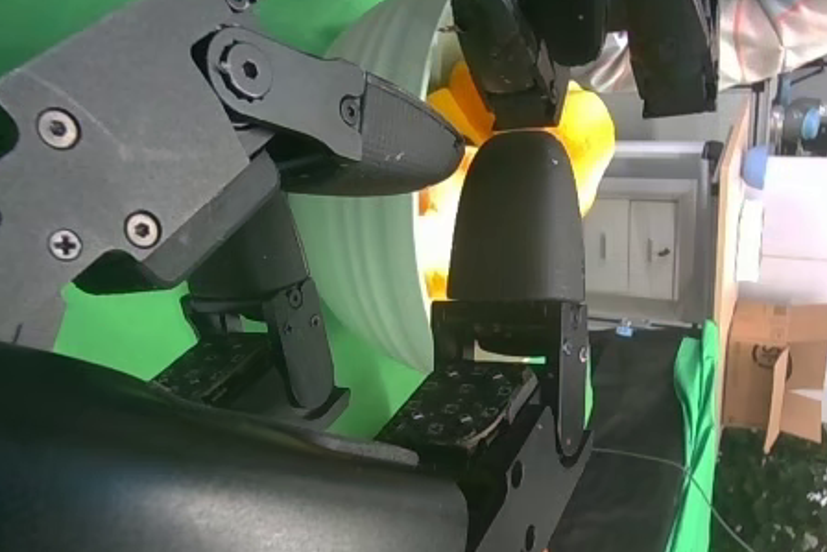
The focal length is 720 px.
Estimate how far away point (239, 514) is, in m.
0.08
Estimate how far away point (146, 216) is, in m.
0.10
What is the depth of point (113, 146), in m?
0.09
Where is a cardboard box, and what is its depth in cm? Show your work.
Position in the image: (776, 353)
Opposite edges: (774, 442), (783, 307)
Apparent size = √((783 − 774)² + (442 − 307)²) = 135 px
Physical size ≈ 44.6 cm
Distance = focal length × physical size / apparent size = 720 × 44.6 / 135 = 237.9 cm
